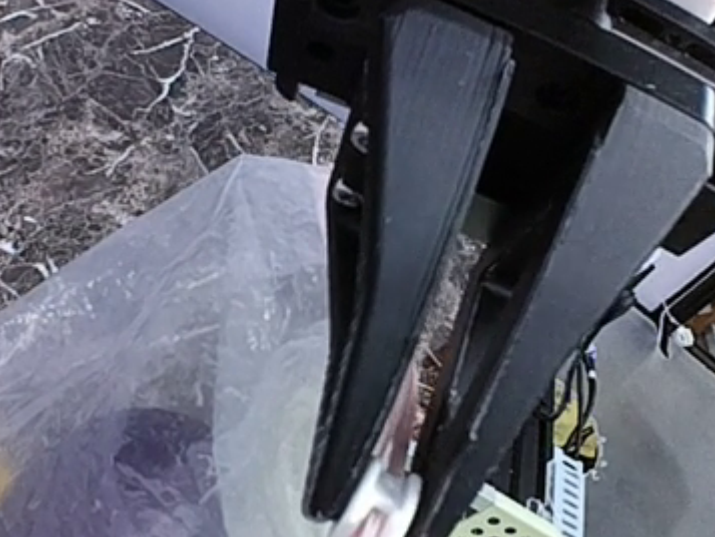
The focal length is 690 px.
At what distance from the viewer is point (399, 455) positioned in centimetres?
10.3

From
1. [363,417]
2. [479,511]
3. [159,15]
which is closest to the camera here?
[363,417]

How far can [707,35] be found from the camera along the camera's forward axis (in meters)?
0.111

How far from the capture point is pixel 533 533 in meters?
0.404

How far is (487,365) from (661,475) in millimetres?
686

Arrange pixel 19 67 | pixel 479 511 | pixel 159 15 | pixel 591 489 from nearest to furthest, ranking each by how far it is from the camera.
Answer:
pixel 479 511 < pixel 19 67 < pixel 591 489 < pixel 159 15

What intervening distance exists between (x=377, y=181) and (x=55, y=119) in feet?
1.573

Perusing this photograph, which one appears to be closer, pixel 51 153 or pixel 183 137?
pixel 51 153

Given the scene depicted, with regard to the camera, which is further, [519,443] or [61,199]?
[519,443]

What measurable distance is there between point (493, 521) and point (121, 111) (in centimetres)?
43.4

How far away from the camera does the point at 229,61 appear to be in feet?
2.273

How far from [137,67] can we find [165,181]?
14.8 centimetres

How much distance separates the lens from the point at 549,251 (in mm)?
97

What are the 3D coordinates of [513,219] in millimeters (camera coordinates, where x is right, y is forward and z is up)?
(26, 111, 8)

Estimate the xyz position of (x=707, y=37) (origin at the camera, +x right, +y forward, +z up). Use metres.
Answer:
(0.065, 0.110, 0.042)

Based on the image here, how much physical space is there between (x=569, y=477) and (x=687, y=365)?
0.402 m

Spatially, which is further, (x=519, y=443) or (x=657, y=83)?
(x=519, y=443)

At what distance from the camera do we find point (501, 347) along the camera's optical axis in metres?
0.097

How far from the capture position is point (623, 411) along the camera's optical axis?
2.311 ft

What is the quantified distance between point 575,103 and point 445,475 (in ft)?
0.203

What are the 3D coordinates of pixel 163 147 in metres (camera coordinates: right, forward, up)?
(-0.162, 0.552, 0.101)

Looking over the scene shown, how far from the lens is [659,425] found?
2.397 feet

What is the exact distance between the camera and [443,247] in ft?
0.324
